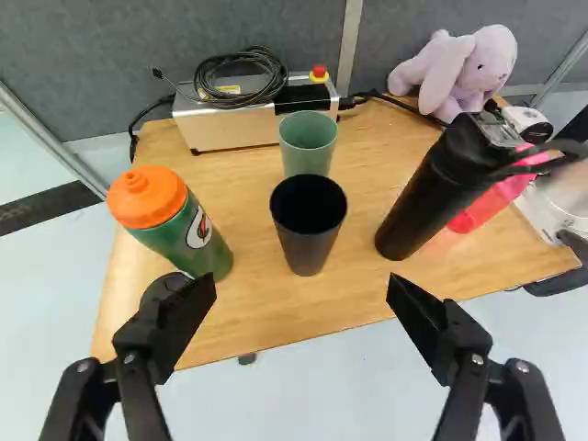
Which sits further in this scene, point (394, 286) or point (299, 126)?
point (299, 126)

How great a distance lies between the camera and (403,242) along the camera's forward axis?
1.114ft

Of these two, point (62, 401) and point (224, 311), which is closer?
point (62, 401)

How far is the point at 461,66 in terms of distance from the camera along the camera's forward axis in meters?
0.456

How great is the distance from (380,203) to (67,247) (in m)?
1.652

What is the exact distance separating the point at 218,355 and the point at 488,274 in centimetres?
47.2

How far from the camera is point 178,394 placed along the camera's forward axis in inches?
34.39

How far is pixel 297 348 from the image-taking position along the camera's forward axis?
952 millimetres

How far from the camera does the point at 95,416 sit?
0.309 ft

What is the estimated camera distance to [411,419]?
81.8cm

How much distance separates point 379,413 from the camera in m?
0.828

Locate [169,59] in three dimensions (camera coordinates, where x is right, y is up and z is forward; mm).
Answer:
(-322, 415, 526)

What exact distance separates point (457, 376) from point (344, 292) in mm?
277

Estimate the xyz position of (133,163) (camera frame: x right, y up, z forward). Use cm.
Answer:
(-40.1, 15.8, 52.0)

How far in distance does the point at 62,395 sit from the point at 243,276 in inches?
11.63

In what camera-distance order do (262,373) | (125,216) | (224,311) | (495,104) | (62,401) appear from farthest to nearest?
(262,373), (495,104), (224,311), (125,216), (62,401)

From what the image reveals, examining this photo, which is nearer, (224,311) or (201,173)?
(224,311)

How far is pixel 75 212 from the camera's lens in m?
1.313

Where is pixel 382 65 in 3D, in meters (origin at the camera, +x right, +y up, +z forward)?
(0.240, 0.486, 0.645)

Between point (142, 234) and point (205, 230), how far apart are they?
6.8 cm

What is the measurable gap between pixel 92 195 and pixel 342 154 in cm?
165.4

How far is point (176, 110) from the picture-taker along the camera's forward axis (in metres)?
0.443

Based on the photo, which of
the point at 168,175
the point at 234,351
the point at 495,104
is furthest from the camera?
the point at 495,104
